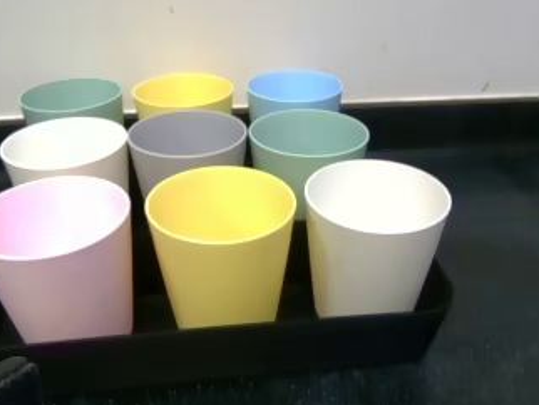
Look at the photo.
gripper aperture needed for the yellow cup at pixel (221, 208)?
6.3 cm
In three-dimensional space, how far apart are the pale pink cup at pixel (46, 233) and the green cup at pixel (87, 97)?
17.6 cm
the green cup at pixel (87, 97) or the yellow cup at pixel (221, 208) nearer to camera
the yellow cup
